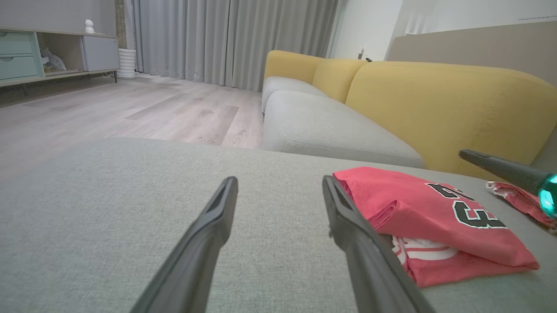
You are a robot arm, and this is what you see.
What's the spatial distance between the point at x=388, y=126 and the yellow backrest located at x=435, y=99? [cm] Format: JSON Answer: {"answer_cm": 28}
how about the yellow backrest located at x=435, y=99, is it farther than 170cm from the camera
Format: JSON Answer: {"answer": false}
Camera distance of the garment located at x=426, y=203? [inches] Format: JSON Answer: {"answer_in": 11}
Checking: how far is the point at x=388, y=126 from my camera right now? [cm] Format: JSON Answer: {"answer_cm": 107}
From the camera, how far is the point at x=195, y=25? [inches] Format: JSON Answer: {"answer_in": 124}
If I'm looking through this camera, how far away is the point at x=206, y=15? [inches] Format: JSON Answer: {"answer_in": 122}
